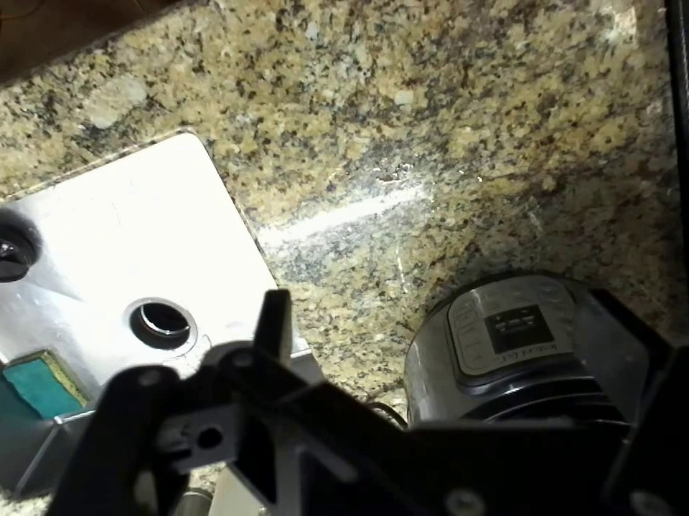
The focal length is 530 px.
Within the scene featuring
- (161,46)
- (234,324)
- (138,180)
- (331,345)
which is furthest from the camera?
(234,324)

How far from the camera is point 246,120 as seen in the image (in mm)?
461

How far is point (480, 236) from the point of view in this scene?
0.51 metres

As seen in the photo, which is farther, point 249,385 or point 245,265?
point 245,265

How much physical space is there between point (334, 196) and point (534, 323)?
8.23 inches

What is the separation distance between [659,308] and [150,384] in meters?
0.58

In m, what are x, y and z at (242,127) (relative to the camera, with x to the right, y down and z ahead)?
(-0.090, -0.116, 0.464)

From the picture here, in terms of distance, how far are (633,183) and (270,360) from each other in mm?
472

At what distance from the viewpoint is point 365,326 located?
0.57 meters

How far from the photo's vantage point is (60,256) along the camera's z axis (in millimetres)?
711

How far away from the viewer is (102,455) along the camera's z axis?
0.09m

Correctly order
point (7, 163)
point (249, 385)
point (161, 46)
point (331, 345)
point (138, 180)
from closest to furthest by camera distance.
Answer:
point (249, 385) < point (161, 46) < point (7, 163) < point (331, 345) < point (138, 180)

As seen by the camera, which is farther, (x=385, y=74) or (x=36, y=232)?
(x=36, y=232)

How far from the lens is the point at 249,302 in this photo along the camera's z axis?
73.5cm

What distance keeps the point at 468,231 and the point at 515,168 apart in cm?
7.2

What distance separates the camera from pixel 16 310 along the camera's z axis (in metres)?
0.76

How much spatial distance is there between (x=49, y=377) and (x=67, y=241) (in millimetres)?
244

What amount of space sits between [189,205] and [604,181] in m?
0.47

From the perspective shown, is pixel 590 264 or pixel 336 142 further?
pixel 590 264

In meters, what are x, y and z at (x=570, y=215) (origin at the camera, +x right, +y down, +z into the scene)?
(0.214, -0.040, 0.501)

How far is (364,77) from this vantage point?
441mm

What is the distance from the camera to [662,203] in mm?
494

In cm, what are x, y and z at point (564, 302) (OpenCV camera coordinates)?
(17.8, 3.6, 42.9)
